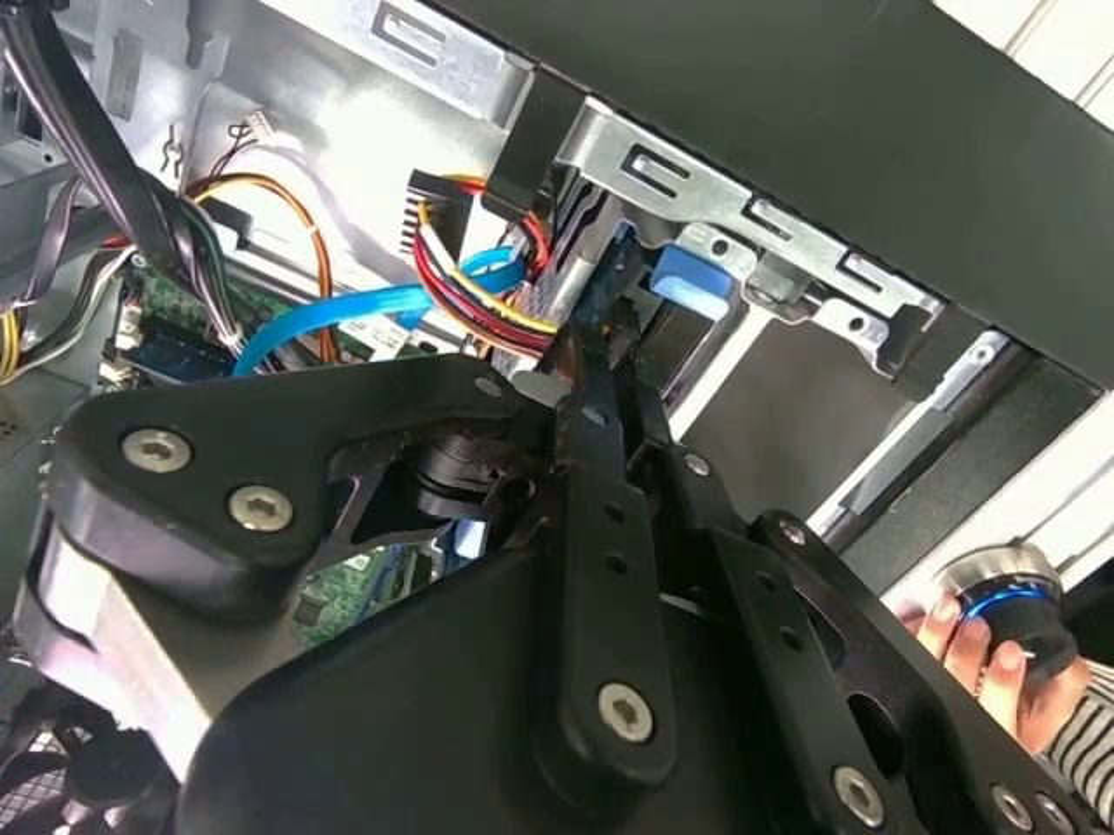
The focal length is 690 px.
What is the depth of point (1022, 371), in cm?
13.9
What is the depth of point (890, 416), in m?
0.168
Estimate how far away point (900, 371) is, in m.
0.144
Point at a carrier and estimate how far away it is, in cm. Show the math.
Location: (697, 279)
Endpoints: (654, 263), (726, 299)
Apparent span = sqrt((726 - 654)**2 + (299 - 263)**2) = 80 px
True span ~ 1.7 cm
Distance from the camera = focal length * true span / apparent span = 690 * 1.7 / 80 = 14.7 cm
